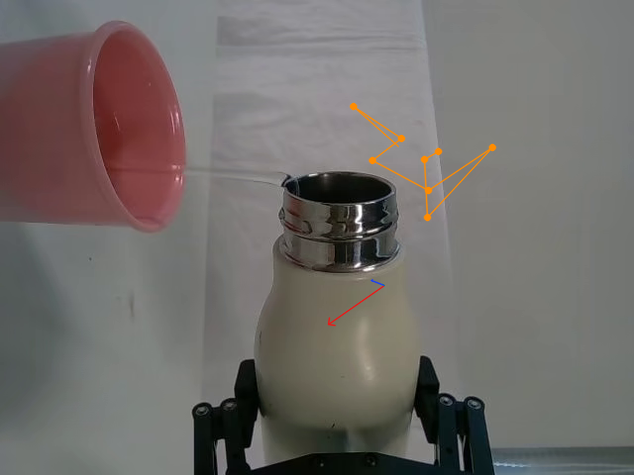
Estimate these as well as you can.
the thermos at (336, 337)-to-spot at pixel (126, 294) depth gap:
0.130 m
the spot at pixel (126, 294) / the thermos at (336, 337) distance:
0.191 m
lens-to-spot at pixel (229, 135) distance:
0.559 m
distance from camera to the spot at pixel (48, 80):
0.101 m
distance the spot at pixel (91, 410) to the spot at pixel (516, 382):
0.681 m
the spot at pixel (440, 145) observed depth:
0.675 m
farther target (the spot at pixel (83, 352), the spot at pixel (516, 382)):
the spot at pixel (516, 382)
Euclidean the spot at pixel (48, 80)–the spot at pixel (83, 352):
0.172 m
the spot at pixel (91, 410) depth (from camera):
0.224 m
